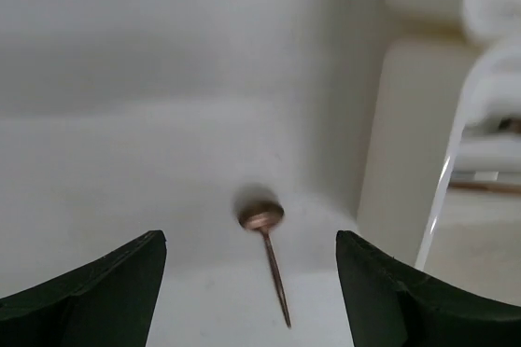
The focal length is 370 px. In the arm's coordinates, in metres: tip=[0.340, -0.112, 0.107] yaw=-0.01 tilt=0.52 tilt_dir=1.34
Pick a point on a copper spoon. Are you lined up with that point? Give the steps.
Copper spoon: at (260, 216)
Spot straight below the gripper: (236, 171)
Offset right in the picture ~ 0.015 m
Offset up in the picture ~ -0.030 m
Picture right, in the arm's axes = (cos(yaw), sin(yaw)) = (cos(-0.01), sin(-0.01)) = (1.000, -0.010)
Picture up, in the arm's axes = (-sin(yaw), cos(yaw)) = (0.010, 1.000)
Move = offset right * picture right + offset up * picture up = 0.015 * (1.000, -0.010) + (-0.030) * (0.010, 1.000) = (0.015, -0.030) m
New position = tip + move = (0.340, -0.112) + (0.015, -0.030) = (0.355, -0.142) m
Length of the move = sqrt(0.015**2 + (-0.030)**2) = 0.034 m
Lined up (within 0.02 m)? 0.034 >= 0.02, so no
